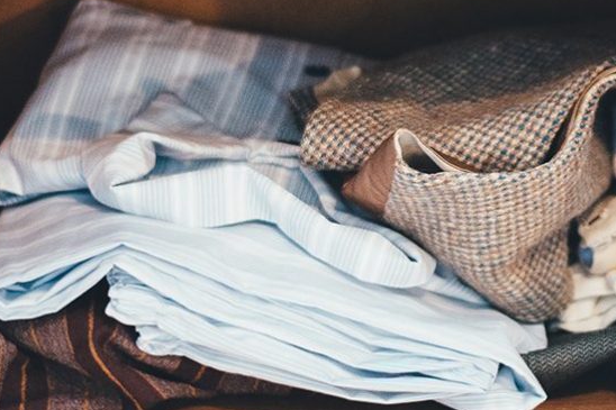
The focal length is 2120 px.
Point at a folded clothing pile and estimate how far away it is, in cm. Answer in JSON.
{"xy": [223, 228], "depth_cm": 131.2}
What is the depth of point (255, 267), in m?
1.294
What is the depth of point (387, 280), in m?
1.286
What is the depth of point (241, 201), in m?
1.306
